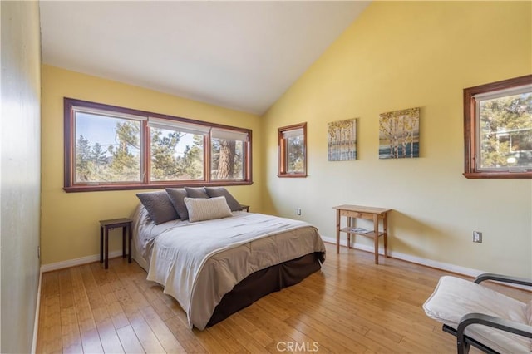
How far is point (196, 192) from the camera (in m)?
3.455
